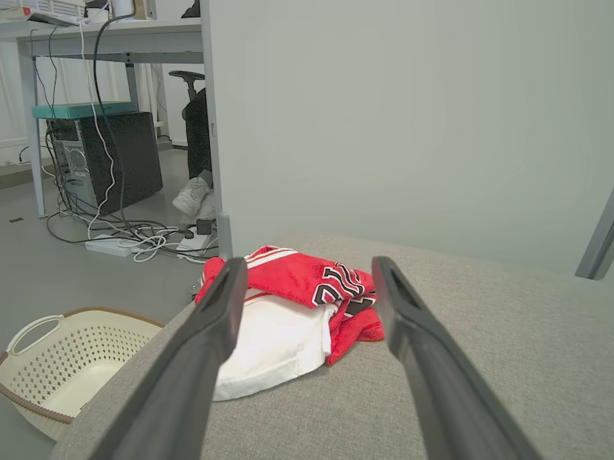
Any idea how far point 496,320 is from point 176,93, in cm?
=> 371.9 cm
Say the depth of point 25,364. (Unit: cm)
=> 58.6 cm
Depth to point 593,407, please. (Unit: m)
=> 0.236 m
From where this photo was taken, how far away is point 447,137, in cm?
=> 70.9 cm
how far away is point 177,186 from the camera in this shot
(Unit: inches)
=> 82.5 in
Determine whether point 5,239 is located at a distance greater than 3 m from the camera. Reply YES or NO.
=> NO
